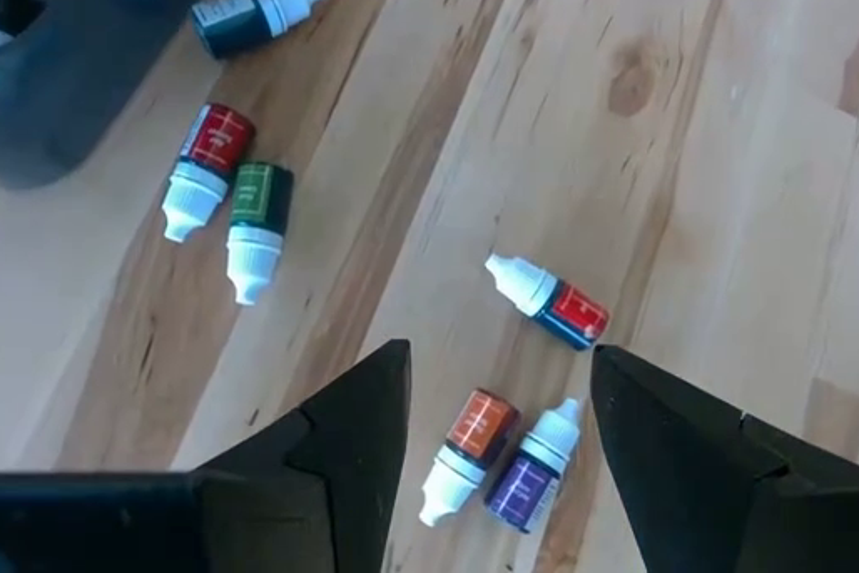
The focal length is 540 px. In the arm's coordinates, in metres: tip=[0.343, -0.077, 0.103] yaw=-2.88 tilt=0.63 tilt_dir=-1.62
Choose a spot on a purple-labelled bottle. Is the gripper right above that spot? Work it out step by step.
Purple-labelled bottle: pixel (520, 498)
Going straight down, the gripper lands at: (436, 391)
Offset right in the picture ≈ 0.026 m
Offset up in the picture ≈ -0.036 m
Picture right, in the arm's axes = (cos(yaw), sin(yaw)) = (cos(-2.88), sin(-2.88)) = (-0.966, -0.259)
Picture up, in the arm's axes = (-sin(yaw), cos(yaw)) = (0.259, -0.966)
Move = offset right × picture right + offset up × picture up = 0.026 × (-0.966, -0.259) + (-0.036) × (0.259, -0.966) = (-0.034, 0.028) m
Target = tip + move = (0.343, -0.077) + (-0.034, 0.028) = (0.309, -0.049) m
Length of the move = √((-0.034)² + 0.028²) = 0.044 m
Lined up (within 0.02 m)? 0.044 ≥ 0.02, so no
